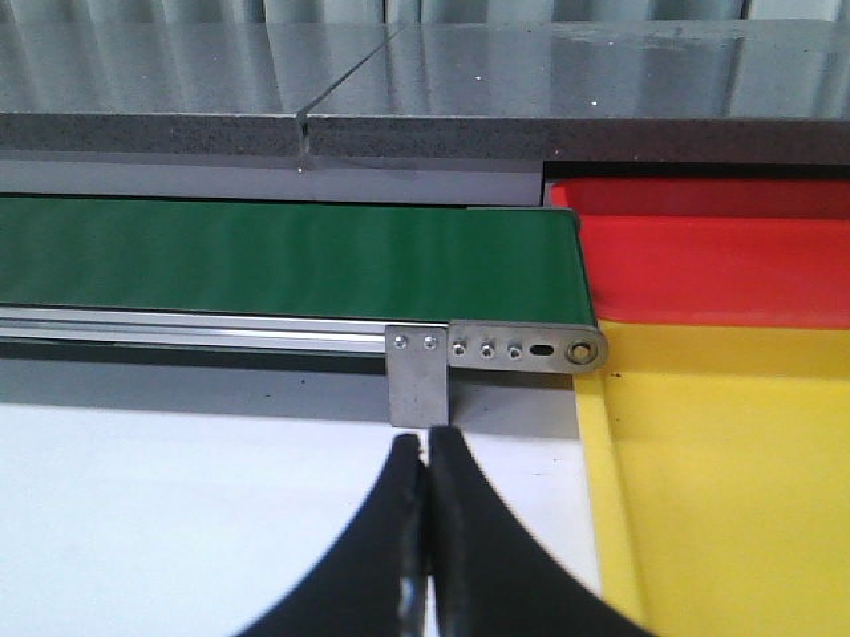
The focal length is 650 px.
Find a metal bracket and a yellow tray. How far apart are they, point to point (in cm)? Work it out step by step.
Metal bracket: at (417, 365), depth ≈ 34.9 cm
Yellow tray: at (715, 427), depth ≈ 36.1 cm
Offset in the image plane ≈ 16.7 cm
Depth offset = 36.1 - 34.9 = 1.2 cm
Total distance = √(offset in the image plane² + depth offset²) = √(16.7² + 1.2²) = 16.7 cm
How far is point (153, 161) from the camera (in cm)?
64.9
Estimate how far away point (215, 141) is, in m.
0.619
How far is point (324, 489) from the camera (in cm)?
33.5
